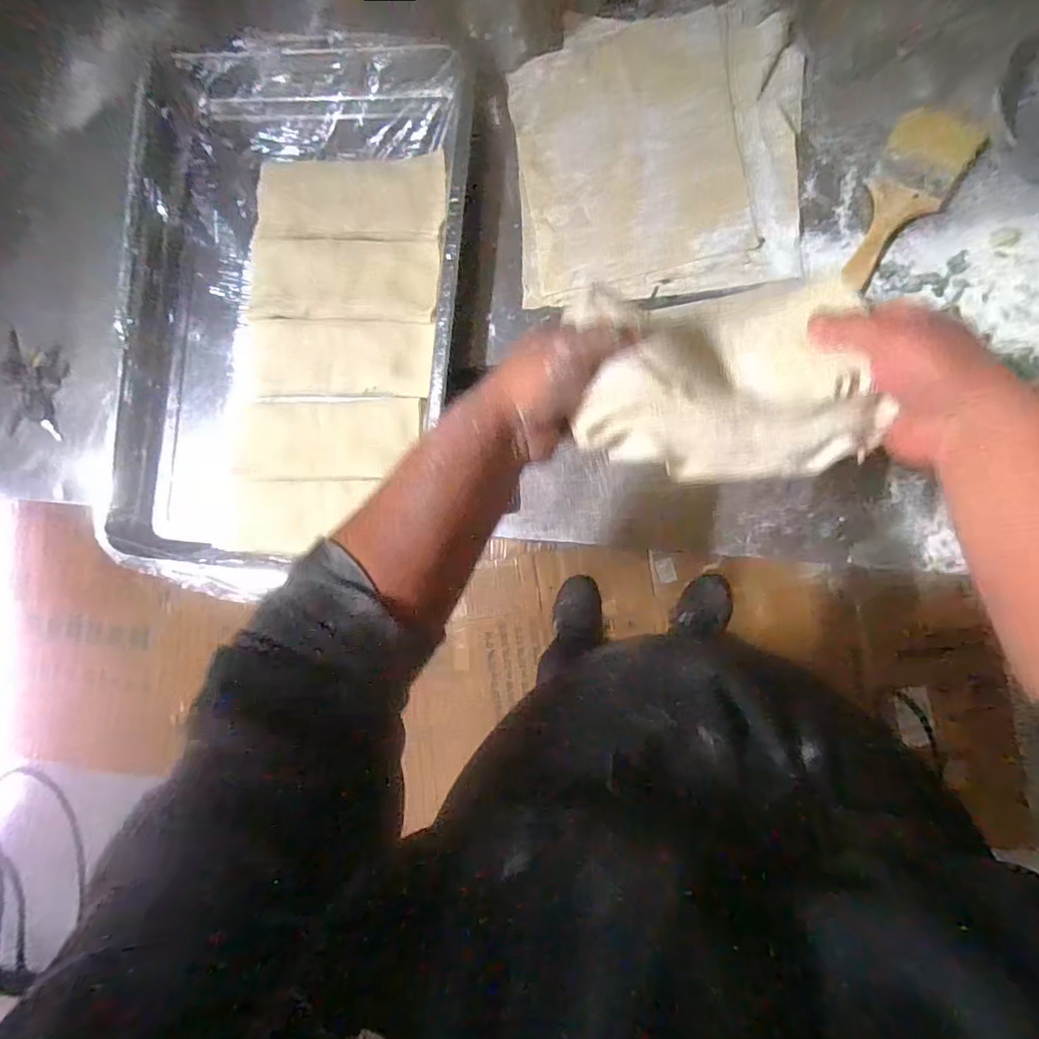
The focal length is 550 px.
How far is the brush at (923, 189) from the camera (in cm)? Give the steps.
Edges: (961, 111), (843, 281)
True span parallel to the image plane ≈ 20.3 cm
Span in pixels = √((961 - 843)² + (281 - 111)²) = 207 px
Distance from the camera = focal length · true span / span in pixels = 550 · 20.3 / 207 = 53.9 cm
